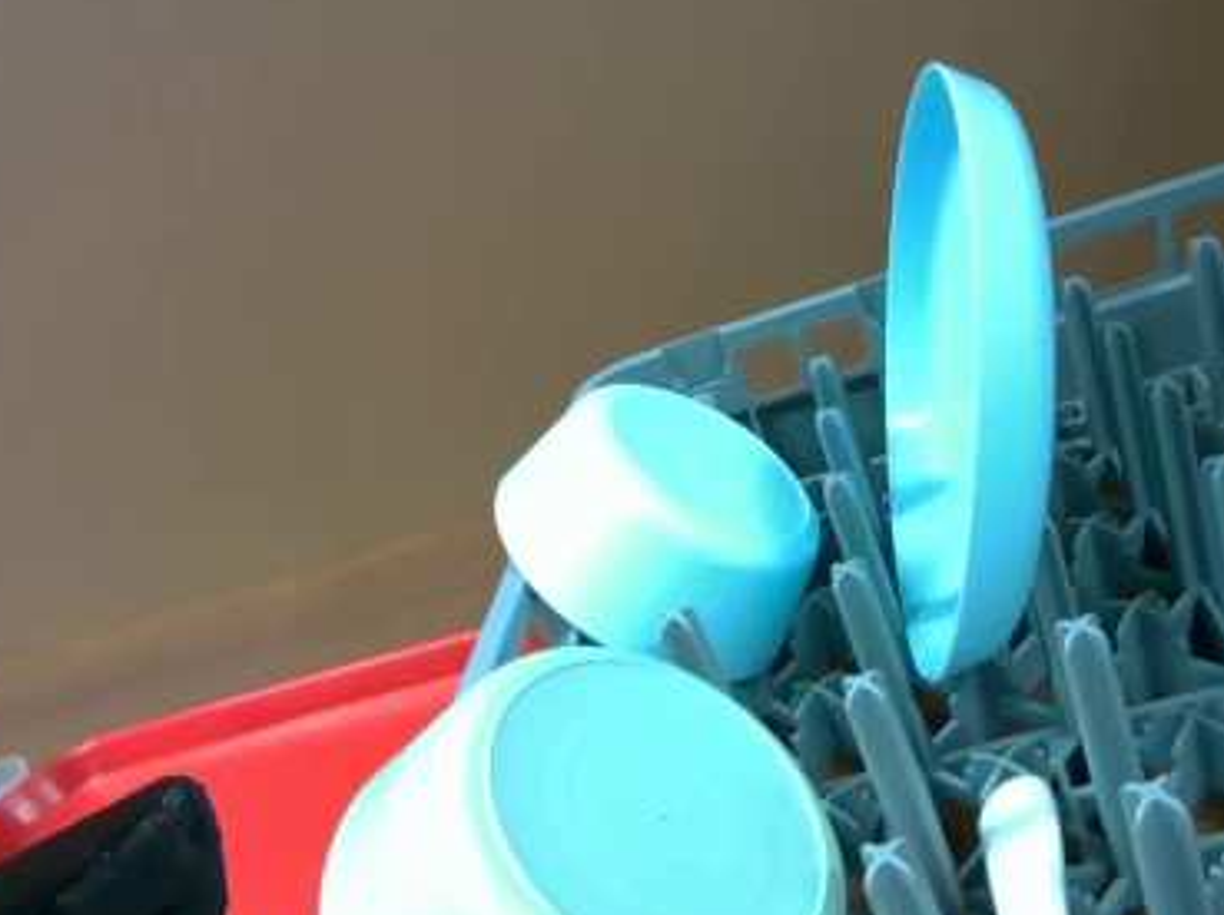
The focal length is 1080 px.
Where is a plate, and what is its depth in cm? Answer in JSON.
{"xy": [976, 379], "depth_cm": 25.6}
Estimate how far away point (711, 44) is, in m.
0.55
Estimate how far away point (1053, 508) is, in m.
0.44
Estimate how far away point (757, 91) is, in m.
0.56
